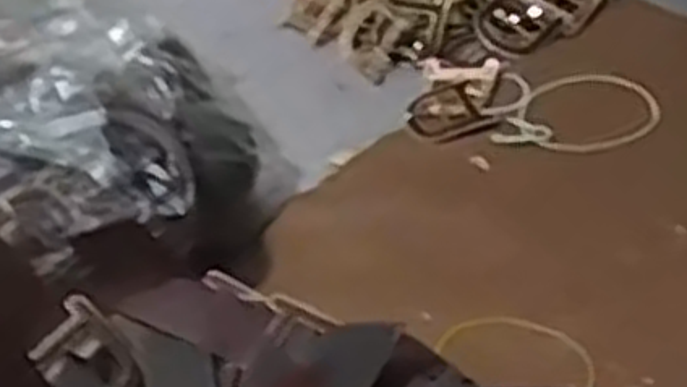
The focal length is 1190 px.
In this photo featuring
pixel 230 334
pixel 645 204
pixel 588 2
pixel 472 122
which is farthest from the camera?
pixel 588 2

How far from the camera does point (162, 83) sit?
2.106 ft

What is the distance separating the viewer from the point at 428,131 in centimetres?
70.3

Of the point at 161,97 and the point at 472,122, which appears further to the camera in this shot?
the point at 472,122

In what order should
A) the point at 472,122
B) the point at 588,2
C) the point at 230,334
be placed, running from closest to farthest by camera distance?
the point at 230,334
the point at 472,122
the point at 588,2

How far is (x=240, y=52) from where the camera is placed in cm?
80.6

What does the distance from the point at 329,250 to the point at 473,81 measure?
162mm

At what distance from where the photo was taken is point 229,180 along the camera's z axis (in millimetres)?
639

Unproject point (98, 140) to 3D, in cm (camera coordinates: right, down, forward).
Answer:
(-11.6, -2.6, 57.8)

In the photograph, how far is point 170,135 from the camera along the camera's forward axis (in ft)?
2.00

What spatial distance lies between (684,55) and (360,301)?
28.2 cm

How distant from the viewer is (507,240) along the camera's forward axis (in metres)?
0.60

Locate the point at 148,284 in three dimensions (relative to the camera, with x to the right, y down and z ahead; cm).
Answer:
(-9.2, 4.3, 57.1)

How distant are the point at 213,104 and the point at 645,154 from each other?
244 mm

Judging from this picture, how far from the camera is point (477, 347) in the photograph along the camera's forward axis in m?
0.58

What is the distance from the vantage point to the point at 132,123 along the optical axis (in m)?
0.60

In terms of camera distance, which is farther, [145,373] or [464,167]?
[464,167]

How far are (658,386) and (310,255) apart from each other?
196 millimetres

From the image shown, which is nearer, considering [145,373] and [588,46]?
[145,373]

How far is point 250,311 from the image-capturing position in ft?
1.81

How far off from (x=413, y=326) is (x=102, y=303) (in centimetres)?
14.9

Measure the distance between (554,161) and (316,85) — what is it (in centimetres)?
18.3

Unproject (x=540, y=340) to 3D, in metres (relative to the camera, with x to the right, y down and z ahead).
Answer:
(0.095, 0.071, 0.571)
